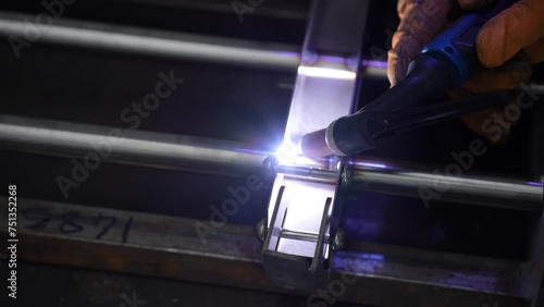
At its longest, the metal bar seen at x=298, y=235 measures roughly 3 cm.
